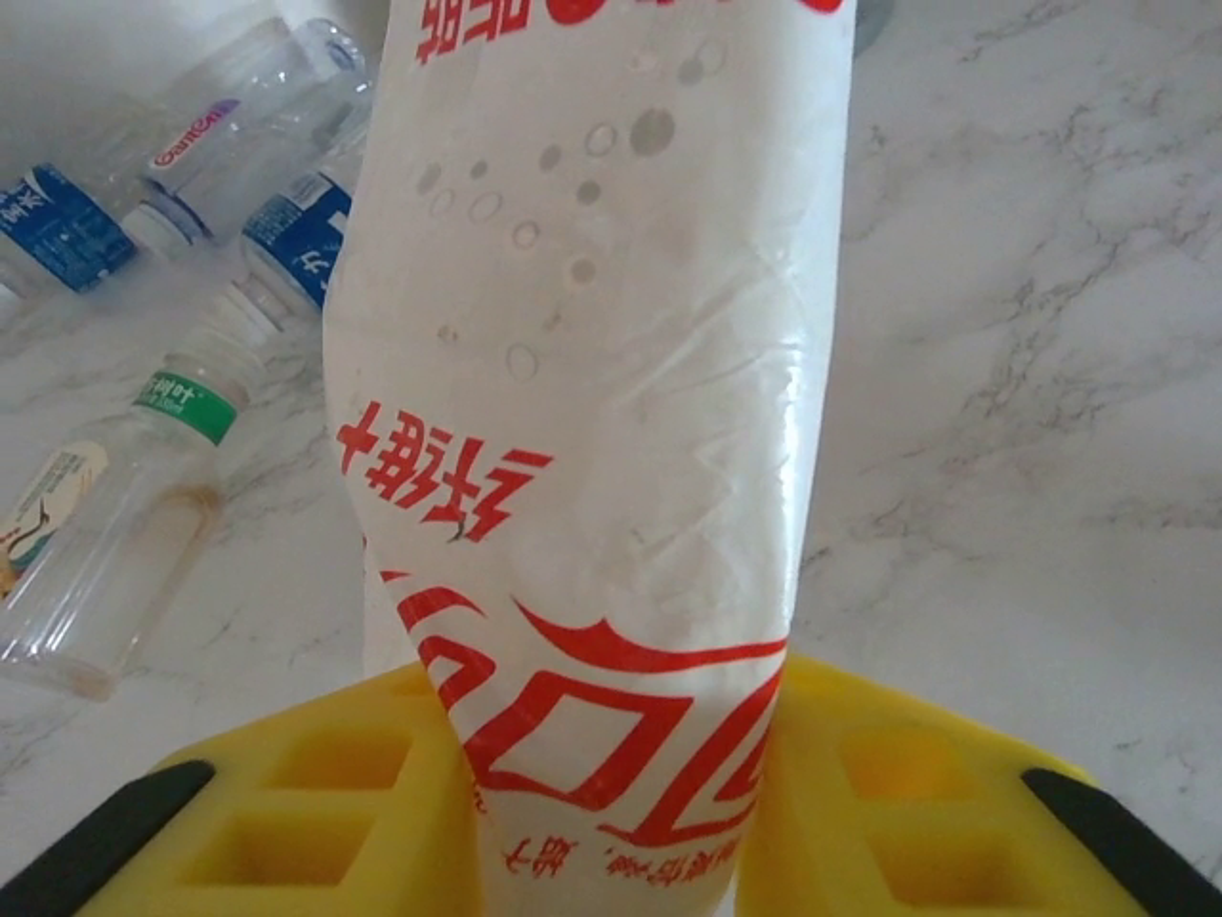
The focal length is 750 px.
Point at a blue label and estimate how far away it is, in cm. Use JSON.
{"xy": [48, 214], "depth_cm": 42.4}
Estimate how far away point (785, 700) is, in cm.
7.8
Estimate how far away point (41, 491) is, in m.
0.296
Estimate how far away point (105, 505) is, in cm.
29.7
